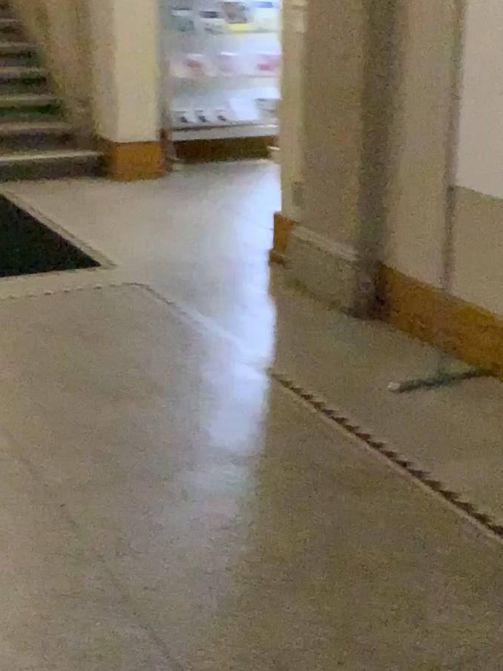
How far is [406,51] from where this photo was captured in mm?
4677

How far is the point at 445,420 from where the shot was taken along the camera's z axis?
399 cm

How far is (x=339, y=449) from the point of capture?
12.3 ft

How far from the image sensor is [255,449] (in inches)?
148

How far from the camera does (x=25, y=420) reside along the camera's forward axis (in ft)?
12.9

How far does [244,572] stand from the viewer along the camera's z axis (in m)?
3.02

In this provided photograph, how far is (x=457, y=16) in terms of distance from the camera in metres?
4.09

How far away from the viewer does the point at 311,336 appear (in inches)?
188
